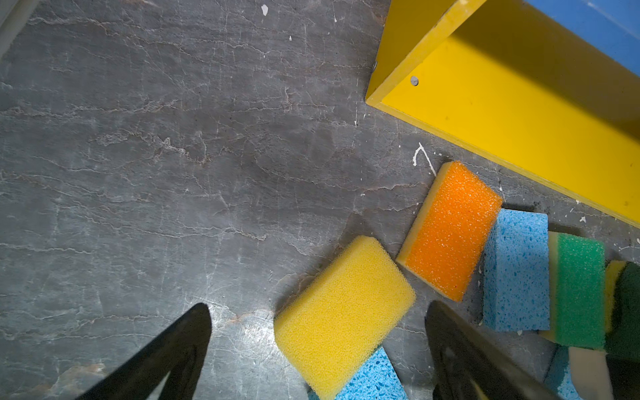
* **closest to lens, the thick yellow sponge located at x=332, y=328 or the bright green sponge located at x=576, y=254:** The thick yellow sponge
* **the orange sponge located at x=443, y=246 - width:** 0.074m
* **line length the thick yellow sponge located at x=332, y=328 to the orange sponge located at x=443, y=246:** 0.129m
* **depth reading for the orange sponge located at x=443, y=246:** 0.219m
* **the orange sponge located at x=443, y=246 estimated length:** 0.115m
